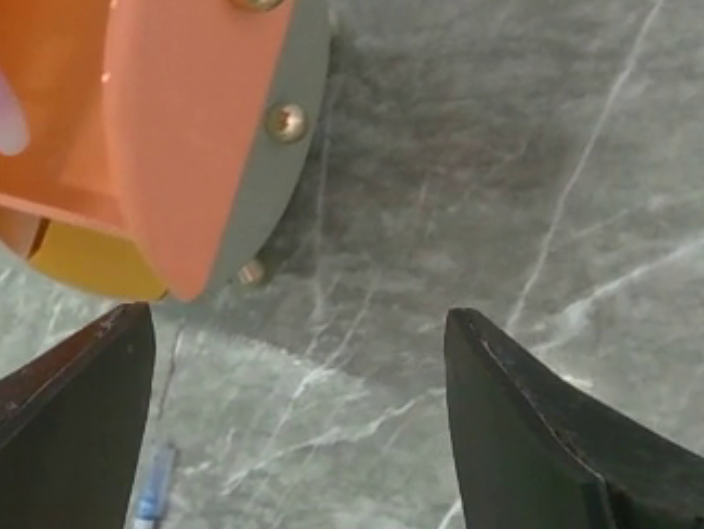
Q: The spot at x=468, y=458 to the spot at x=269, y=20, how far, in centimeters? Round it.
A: 22
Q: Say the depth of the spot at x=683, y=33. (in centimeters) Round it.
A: 42
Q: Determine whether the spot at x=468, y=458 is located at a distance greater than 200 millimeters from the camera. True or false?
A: False.
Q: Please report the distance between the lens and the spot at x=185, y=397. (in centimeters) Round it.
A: 51
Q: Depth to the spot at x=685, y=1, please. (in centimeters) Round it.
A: 43
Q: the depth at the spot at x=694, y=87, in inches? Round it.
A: 16
